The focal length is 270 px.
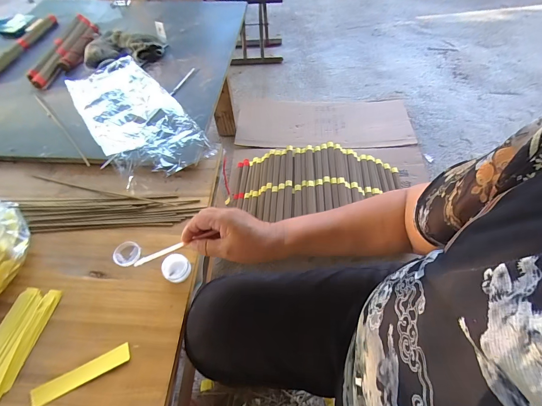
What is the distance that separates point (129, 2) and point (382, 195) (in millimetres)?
1054

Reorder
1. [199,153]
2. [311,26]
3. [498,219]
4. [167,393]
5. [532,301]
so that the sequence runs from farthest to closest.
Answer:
[311,26] → [199,153] → [167,393] → [498,219] → [532,301]

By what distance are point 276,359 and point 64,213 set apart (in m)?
0.421

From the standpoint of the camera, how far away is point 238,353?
0.337 meters

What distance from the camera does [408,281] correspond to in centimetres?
23.2

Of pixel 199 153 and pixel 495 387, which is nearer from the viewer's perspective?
pixel 495 387

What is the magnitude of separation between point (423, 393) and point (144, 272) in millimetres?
365

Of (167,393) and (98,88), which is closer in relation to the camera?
(167,393)

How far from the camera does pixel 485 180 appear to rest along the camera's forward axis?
0.198 m

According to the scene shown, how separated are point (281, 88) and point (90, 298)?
1.209m

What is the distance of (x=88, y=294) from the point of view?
1.271 ft

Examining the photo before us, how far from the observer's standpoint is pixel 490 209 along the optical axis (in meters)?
0.181

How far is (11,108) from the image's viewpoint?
24.45 inches

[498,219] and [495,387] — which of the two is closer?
[495,387]

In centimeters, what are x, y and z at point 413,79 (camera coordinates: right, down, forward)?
(70.1, -60.8, 133.3)

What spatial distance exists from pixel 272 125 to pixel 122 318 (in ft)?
3.123

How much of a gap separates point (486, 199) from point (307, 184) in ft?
2.066

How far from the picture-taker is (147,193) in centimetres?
47.8

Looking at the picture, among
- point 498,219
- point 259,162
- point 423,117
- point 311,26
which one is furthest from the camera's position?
point 311,26

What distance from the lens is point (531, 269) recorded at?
141mm

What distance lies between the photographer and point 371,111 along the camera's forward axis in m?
1.190

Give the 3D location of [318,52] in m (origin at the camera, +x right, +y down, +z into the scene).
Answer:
(0.268, -0.841, 1.519)

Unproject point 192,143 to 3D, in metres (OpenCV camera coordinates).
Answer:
(-0.150, -0.113, 0.517)
